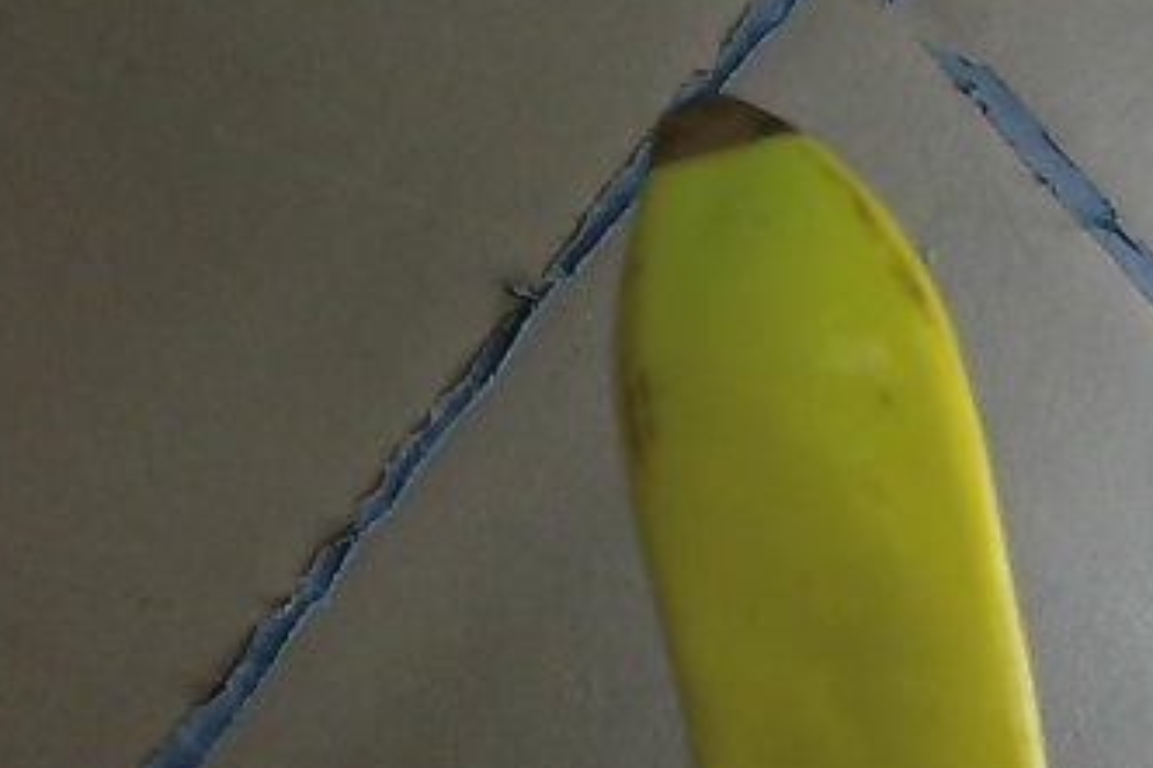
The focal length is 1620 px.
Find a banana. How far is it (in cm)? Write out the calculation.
Location: (803, 446)
Edge pixels: (653, 589), (994, 520)
Size in the image = √((994 − 653)² + (589 − 520)²) = 348 px
Physical size ≈ 3.2 cm
Distance = focal length × physical size / size in the image = 1620 × 3.2 / 348 = 14.9 cm
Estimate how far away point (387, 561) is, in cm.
34.6
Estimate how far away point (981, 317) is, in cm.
42.3
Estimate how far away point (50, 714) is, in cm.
31.4
